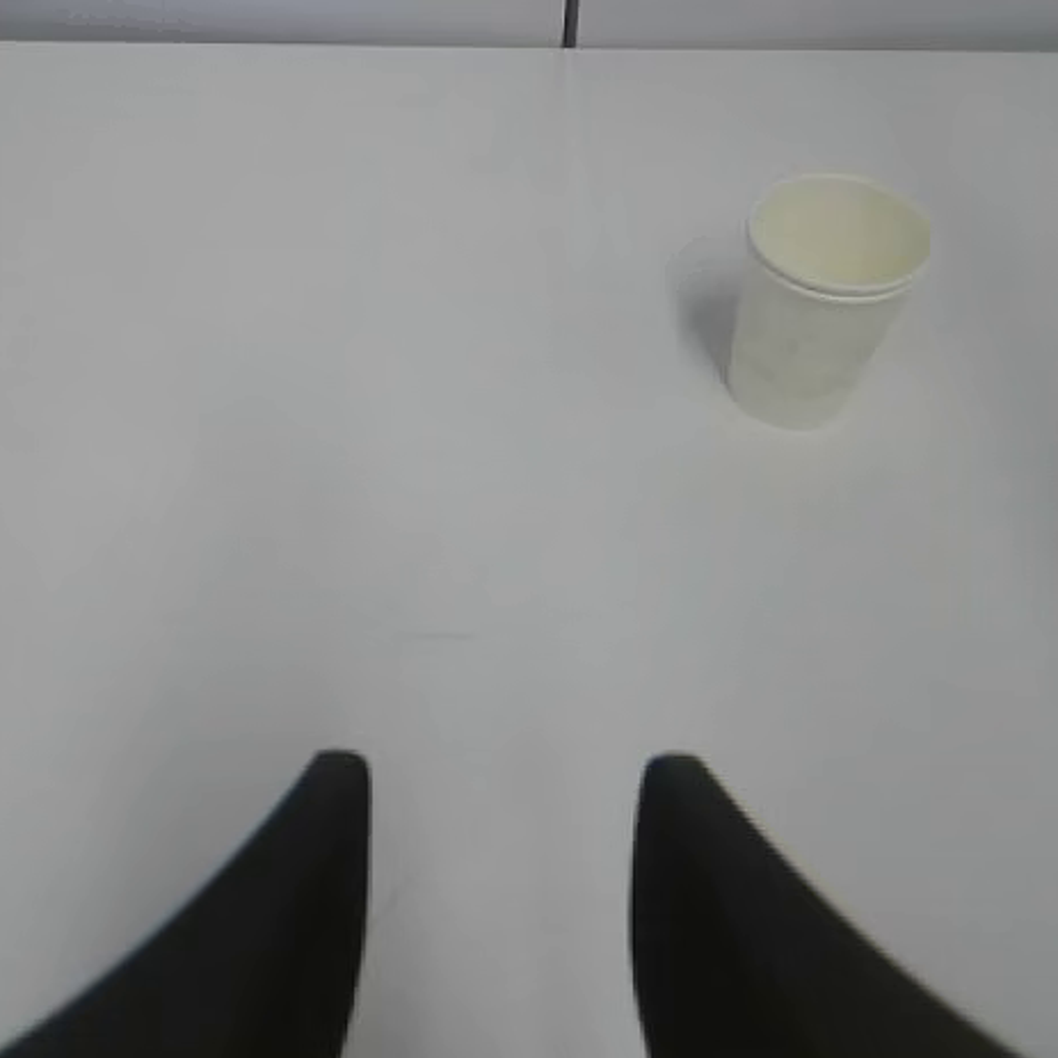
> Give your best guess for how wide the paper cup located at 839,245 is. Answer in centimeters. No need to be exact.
6 cm
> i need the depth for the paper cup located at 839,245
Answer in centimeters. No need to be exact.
47 cm
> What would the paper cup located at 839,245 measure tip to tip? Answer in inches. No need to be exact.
4 in
